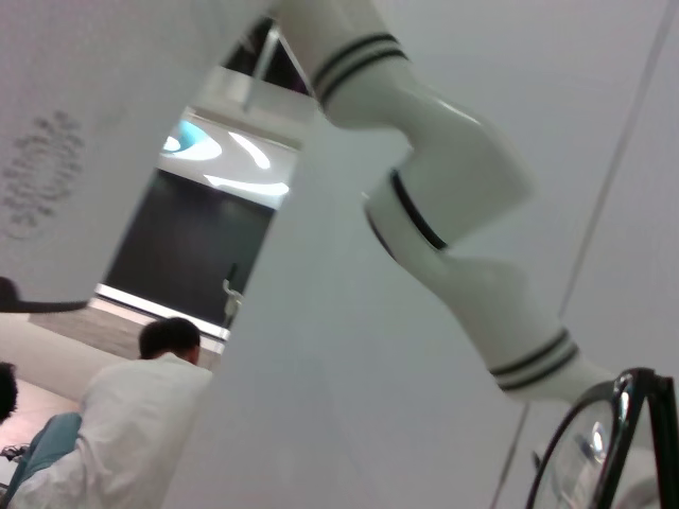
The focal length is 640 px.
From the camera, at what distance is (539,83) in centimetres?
75.2

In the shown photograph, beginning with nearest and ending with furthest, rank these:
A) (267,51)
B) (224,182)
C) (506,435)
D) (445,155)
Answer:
1. (445,155)
2. (506,435)
3. (267,51)
4. (224,182)

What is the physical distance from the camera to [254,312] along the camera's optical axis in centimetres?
76.3

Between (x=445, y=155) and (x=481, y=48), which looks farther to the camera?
(x=481, y=48)

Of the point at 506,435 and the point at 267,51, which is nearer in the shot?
the point at 506,435

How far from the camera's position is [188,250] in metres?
4.29

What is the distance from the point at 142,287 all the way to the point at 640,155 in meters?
3.97

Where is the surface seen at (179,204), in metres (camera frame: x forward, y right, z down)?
(4.343, -1.125, -0.353)

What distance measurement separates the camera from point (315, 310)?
75.2 centimetres

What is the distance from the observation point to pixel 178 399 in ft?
4.22

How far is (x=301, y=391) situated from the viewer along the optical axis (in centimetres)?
74.1

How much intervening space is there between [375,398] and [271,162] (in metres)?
2.87

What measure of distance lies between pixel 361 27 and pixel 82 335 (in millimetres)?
3589

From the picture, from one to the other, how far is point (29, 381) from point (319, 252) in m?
2.56

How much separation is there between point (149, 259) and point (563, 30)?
3.91 m

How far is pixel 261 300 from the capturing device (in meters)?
0.76

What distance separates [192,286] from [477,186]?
13.208 feet

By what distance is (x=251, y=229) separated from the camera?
424.2cm

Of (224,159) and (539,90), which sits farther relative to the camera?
(224,159)

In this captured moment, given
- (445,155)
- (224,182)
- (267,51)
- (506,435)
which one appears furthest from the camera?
(224,182)

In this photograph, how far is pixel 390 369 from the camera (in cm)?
73.2

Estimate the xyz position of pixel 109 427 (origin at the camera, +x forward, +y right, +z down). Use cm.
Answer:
(122.5, -44.8, 32.4)

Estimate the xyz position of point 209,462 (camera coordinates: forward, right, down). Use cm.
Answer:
(74.3, -15.8, 23.7)
